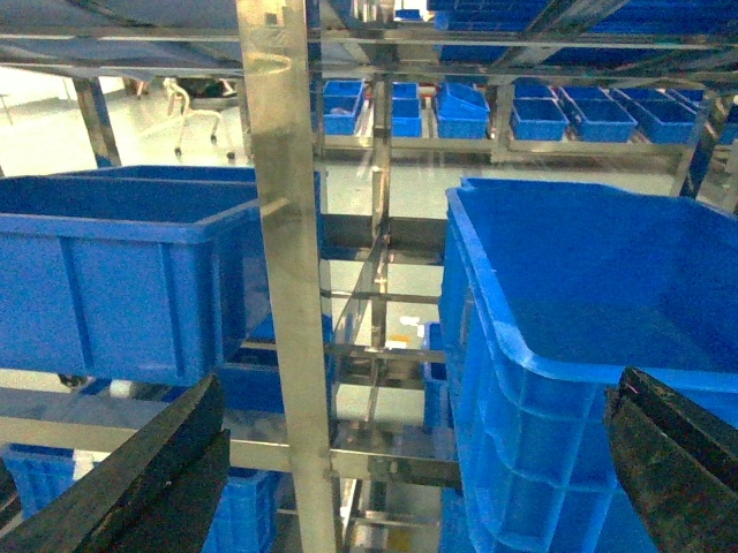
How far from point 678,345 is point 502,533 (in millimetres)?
425

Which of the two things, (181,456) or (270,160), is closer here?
(181,456)

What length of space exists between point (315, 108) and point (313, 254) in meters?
0.093

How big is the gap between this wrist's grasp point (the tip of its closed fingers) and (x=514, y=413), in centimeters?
17.5

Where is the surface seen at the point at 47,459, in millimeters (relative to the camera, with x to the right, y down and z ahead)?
(-513, 266, 713)

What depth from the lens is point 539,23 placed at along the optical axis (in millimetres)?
500

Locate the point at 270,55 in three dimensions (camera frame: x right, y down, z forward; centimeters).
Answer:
(-6.2, -12.8, 26.0)

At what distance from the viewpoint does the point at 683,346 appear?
579mm

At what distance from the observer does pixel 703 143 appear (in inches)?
37.37

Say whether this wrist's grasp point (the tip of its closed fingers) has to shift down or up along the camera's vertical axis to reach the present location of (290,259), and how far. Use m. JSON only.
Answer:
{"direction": "up", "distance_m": 0.041}

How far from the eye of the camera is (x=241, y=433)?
1.424ft

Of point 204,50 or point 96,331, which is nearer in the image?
point 96,331

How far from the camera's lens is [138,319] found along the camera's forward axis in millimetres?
457

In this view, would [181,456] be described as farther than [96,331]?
No

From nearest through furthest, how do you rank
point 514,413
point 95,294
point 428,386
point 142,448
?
1. point 142,448
2. point 514,413
3. point 95,294
4. point 428,386

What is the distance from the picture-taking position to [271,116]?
0.902 feet

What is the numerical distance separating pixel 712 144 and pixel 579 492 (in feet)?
3.086

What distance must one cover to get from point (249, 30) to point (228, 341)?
1.124 feet

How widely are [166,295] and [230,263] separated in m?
0.079

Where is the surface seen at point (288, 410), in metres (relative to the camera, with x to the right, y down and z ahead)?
(-0.079, 0.105, 0.395)

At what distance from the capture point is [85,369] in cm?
48.3

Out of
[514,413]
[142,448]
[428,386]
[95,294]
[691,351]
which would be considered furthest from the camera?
[428,386]

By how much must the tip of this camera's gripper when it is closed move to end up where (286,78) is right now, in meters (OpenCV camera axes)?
(-0.063, -0.140, 0.164)

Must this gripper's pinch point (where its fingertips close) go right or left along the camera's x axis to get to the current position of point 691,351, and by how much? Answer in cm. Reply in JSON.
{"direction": "right", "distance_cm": 36.6}

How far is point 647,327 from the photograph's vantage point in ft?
2.028

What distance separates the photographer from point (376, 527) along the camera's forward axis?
1068mm

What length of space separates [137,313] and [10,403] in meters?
0.159
